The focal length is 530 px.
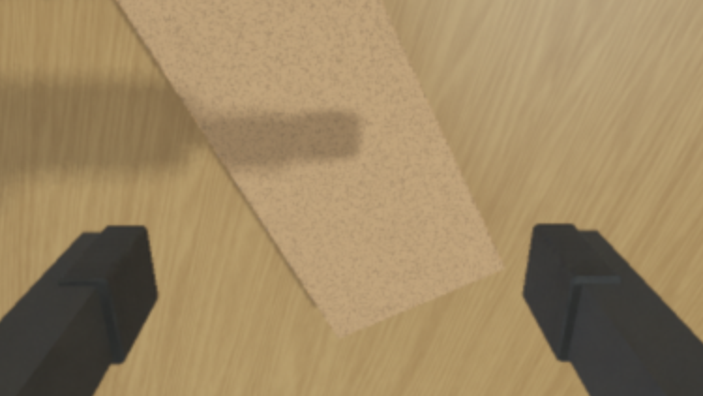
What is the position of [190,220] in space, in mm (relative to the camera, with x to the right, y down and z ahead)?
(-85, 12, 279)

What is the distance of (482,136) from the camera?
26.3 cm

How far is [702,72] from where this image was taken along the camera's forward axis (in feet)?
0.827

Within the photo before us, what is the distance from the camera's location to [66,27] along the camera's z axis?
0.236 metres

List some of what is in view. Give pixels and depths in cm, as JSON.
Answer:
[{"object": "box", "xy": [289, 70], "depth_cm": 21.6}]

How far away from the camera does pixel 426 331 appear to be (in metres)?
0.314

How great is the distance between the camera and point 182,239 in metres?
0.284

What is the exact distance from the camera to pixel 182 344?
314 millimetres

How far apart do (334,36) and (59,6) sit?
0.127 m

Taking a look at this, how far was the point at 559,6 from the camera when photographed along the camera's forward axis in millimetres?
237

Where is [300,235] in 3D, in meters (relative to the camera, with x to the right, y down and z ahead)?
(-0.024, 0.018, 0.249)

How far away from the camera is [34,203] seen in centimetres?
27.2
